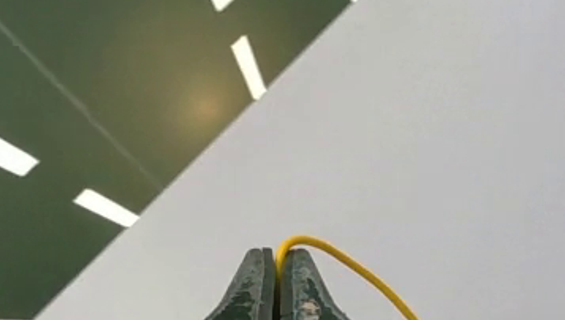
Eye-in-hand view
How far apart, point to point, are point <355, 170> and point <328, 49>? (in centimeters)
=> 14.1 cm
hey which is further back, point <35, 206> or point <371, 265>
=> point <35, 206>
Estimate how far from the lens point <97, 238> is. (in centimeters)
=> 325.0 cm
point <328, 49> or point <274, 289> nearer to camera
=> point <274, 289>
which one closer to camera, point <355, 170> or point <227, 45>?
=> point <355, 170>
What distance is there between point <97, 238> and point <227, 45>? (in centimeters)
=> 114.9 cm
